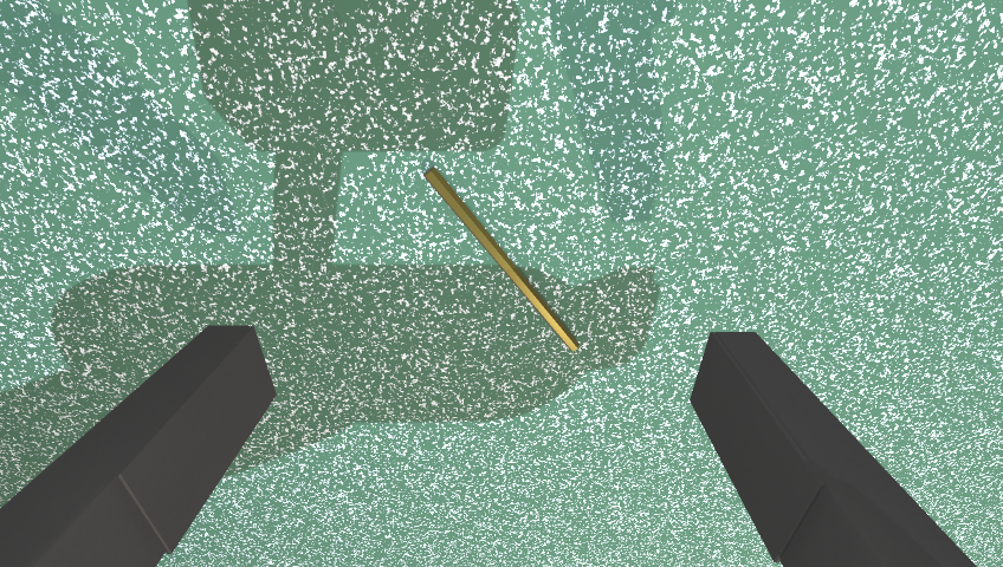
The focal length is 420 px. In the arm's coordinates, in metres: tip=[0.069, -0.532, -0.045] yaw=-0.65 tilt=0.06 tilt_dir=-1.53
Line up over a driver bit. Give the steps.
Driver bit: at (498, 255)
Where the gripper would land: (483, 275)
Offset right in the picture ≈ 0.005 m
Offset up in the picture ≈ 0.009 m
Picture right, in the arm's axes = (cos(yaw), sin(yaw)) = (cos(-0.65), sin(-0.65)) = (0.796, -0.605)
Picture up, in the arm's axes = (-sin(yaw), cos(yaw)) = (0.605, 0.796)
Move = offset right × picture right + offset up × picture up = 0.005 × (0.796, -0.605) + 0.009 × (0.605, 0.796) = (0.009, 0.004) m
Goal = tip + move = (0.069, -0.532) + (0.009, 0.004) = (0.078, -0.528) m
Length of the move = √(0.009² + 0.004²) = 0.010 m
Lined up to begin with (within 0.02 m)? 0.010 < 0.02, so yes
